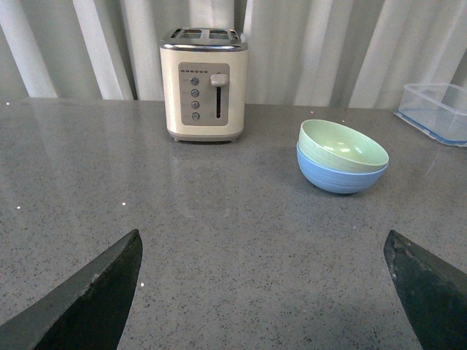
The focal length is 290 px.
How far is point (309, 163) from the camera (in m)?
0.426
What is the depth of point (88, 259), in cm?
31.9
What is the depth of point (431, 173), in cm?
50.8
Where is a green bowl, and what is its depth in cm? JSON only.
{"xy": [336, 142], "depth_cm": 49.7}
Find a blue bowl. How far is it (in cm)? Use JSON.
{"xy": [331, 180], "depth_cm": 41.2}
